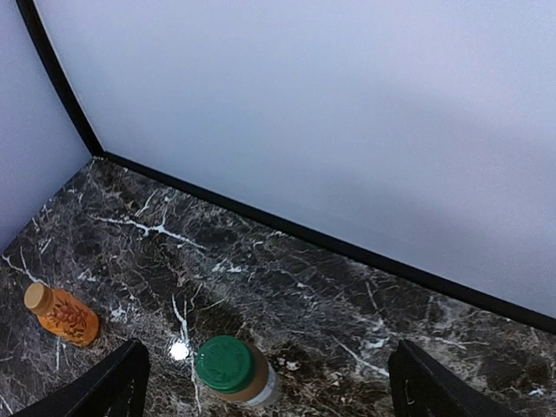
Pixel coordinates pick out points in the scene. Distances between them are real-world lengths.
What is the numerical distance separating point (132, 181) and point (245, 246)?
1.000 ft

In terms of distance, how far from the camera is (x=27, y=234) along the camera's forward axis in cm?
51.8

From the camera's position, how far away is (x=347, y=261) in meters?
0.406

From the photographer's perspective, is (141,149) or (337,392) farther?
(141,149)

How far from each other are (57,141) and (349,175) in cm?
68.5

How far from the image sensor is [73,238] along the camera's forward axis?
0.491 meters

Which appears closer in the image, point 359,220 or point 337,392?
point 337,392

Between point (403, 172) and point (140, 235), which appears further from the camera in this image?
point (140, 235)

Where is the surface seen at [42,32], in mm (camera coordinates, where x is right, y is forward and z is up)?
(-502, 441, 389)

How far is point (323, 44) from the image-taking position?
24.5cm

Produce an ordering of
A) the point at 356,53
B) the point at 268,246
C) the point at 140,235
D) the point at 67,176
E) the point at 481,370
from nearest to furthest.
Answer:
the point at 356,53
the point at 481,370
the point at 268,246
the point at 140,235
the point at 67,176

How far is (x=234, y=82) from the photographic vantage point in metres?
0.333

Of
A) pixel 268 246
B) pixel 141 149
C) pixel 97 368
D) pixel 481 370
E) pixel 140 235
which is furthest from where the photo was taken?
pixel 141 149

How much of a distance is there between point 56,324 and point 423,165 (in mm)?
475

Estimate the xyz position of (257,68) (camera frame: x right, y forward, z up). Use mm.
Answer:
(-13, 301, 154)

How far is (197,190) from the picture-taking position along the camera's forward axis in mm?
535

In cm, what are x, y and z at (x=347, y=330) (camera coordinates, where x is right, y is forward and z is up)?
(9.7, 34.2, -15.1)

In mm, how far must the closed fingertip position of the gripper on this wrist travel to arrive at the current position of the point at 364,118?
253

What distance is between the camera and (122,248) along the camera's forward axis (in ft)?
1.519

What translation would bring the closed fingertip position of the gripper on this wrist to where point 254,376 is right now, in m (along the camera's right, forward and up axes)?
(-0.011, 0.088, -0.062)

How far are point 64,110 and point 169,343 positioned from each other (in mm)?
614

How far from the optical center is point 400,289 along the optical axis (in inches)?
14.43

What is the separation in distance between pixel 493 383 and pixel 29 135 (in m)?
0.970

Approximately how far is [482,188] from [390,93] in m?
0.138

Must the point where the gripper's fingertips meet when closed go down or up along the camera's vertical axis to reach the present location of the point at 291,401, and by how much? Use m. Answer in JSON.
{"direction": "down", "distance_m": 0.169}

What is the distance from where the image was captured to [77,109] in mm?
602

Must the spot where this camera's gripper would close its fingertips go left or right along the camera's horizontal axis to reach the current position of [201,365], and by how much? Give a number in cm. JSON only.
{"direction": "left", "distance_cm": 4.7}
